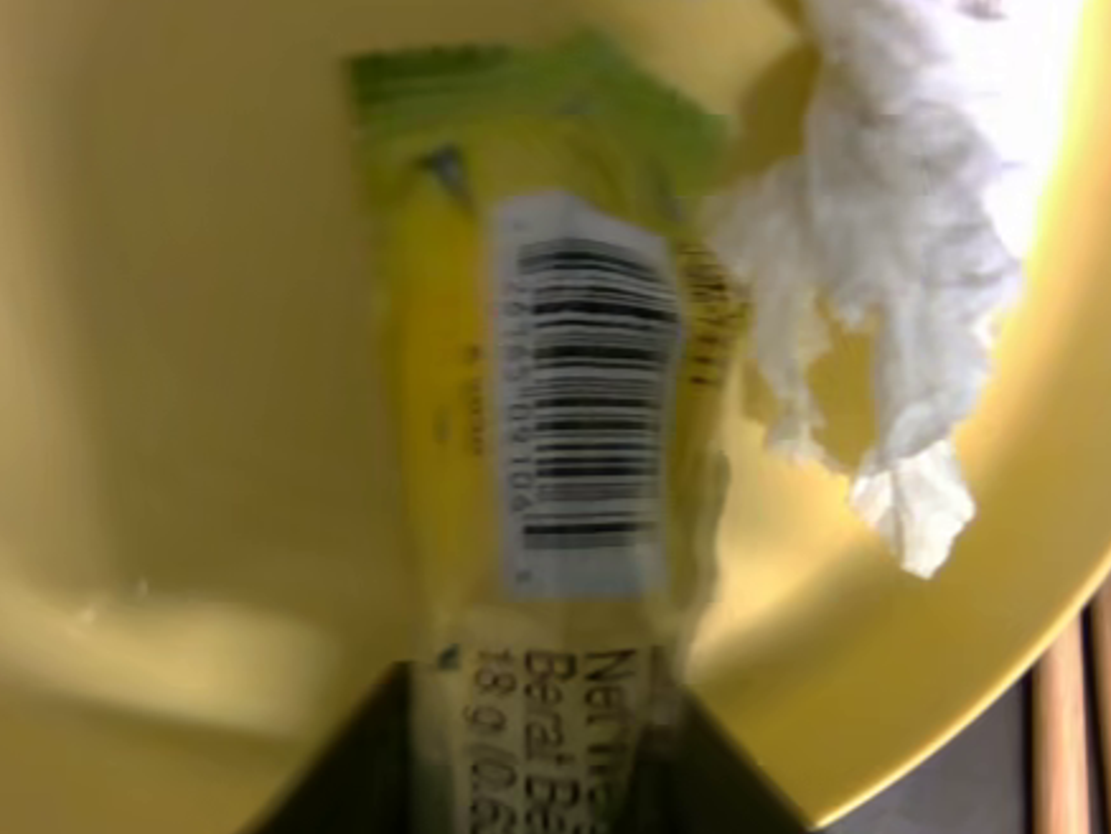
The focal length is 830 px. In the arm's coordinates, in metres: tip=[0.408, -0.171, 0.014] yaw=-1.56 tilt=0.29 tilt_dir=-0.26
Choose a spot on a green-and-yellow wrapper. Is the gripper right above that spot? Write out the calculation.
Green-and-yellow wrapper: at (552, 436)
Spot straight below the gripper: (511, 703)
Offset right in the image ≈ 0.002 m
Offset up in the image ≈ 0.036 m
Image right, in the arm's axes = (cos(yaw), sin(yaw)) = (cos(-1.56), sin(-1.56)) = (0.011, -1.000)
Image up, in the arm's axes = (-sin(yaw), cos(yaw)) = (1.000, 0.011)
Move = offset right × image right + offset up × image up = 0.002 × (0.011, -1.000) + 0.036 × (1.000, 0.011) = (0.036, -0.002) m
Goal = tip + move = (0.408, -0.171) + (0.036, -0.002) = (0.444, -0.173) m
Length of the move = √(0.036² + (-0.002)²) = 0.036 m
Lined up (within 0.02 m)? 0.036 ≥ 0.02, so no
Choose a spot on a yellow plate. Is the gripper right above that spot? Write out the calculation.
Yellow plate: at (31, 334)
Spot straight below the gripper: (511, 703)
Offset right in the image ≈ -0.057 m
Offset up in the image ≈ 0.042 m
Image right, in the arm's axes = (cos(yaw), sin(yaw)) = (cos(-1.56), sin(-1.56)) = (0.011, -1.000)
Image up, in the arm's axes = (-sin(yaw), cos(yaw)) = (1.000, 0.011)
Move = offset right × image right + offset up × image up = -0.057 × (0.011, -1.000) + 0.042 × (1.000, 0.011) = (0.041, 0.057) m
Goal = tip + move = (0.408, -0.171) + (0.041, 0.057) = (0.449, -0.114) m
Length of the move = √(0.041² + 0.057²) = 0.070 m
Lined up (within 0.02 m)? 0.070 ≥ 0.02, so no
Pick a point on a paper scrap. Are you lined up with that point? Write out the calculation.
Paper scrap: at (873, 258)
Spot straight below the gripper: (511, 703)
Offset right in the image ≈ 0.038 m
Offset up in the image ≈ 0.051 m
Image right, in the arm's axes = (cos(yaw), sin(yaw)) = (cos(-1.56), sin(-1.56)) = (0.011, -1.000)
Image up, in the arm's axes = (-sin(yaw), cos(yaw)) = (1.000, 0.011)
Move = offset right × image right + offset up × image up = 0.038 × (0.011, -1.000) + 0.051 × (1.000, 0.011) = (0.051, -0.037) m
Goal = tip + move = (0.408, -0.171) + (0.051, -0.037) = (0.459, -0.208) m
Length of the move = √(0.051² + (-0.037)²) = 0.063 m
Lined up (within 0.02 m)? 0.063 ≥ 0.02, so no
